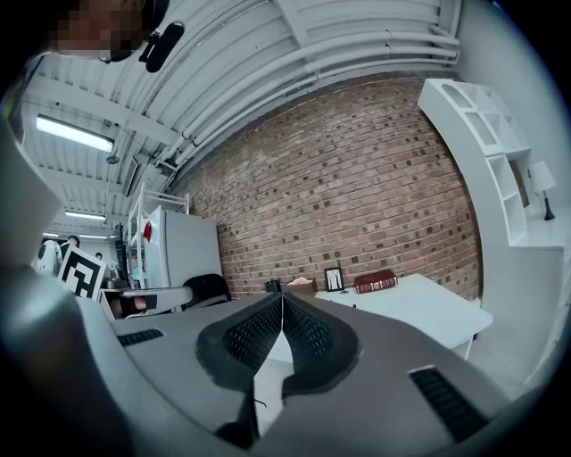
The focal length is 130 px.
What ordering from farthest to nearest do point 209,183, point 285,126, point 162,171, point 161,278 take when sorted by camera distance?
point 162,171 > point 209,183 > point 285,126 > point 161,278

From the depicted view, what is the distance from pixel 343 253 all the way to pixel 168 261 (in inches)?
47.26

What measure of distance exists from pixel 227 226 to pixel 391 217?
136.4cm

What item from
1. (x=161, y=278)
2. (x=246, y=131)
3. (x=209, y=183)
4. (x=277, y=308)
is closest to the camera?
(x=277, y=308)

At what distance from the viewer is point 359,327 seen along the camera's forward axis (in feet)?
0.174

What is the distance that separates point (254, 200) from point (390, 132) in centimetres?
123.7

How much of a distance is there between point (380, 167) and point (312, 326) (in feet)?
3.447

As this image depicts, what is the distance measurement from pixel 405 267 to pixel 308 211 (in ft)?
2.465

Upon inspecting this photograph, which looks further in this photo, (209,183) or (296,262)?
(209,183)

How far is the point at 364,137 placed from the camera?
0.807 meters

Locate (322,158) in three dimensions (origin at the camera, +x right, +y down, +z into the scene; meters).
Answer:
(0.299, -0.514, 0.940)

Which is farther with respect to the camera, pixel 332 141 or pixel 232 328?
pixel 332 141

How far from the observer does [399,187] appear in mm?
698

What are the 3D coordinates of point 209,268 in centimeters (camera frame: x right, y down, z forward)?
(-64.2, 36.7, 105.1)

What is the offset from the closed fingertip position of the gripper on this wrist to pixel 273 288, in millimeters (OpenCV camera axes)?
(-62, 388, 782)

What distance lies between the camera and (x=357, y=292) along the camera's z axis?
627 mm

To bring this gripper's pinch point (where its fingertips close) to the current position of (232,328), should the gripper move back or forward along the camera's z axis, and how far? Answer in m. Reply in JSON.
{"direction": "back", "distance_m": 0.053}

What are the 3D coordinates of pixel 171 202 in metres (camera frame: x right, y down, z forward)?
(-1.455, -0.310, 1.445)

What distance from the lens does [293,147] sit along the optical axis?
1056 millimetres

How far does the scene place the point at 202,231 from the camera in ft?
3.575

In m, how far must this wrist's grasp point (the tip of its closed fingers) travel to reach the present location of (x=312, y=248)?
0.845

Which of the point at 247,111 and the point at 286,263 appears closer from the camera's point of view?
the point at 286,263

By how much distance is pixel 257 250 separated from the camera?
1.112 metres

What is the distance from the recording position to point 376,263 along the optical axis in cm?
72.8

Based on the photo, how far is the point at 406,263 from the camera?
2.113 ft

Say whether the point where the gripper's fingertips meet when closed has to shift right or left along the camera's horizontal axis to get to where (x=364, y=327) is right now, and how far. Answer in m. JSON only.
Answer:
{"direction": "right", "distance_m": 0.048}

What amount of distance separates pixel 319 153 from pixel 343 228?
0.598 m
